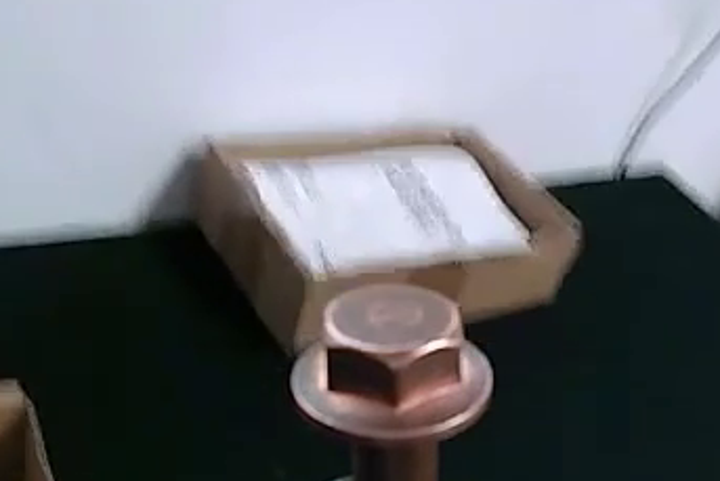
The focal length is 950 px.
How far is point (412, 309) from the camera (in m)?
0.108
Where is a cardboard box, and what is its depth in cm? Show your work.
Position in the image: (488, 288)
Endpoints: (215, 249), (577, 225)
Size in the image = √((577 − 215)² + (249 − 225)²) = 363 px
Real size ≈ 20.9 cm
Distance = focal length × real size / size in the image = 950 × 20.9 / 363 = 54.7 cm
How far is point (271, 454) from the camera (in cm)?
42.3
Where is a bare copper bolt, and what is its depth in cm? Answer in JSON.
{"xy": [395, 379], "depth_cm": 10.1}
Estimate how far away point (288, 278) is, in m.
0.459
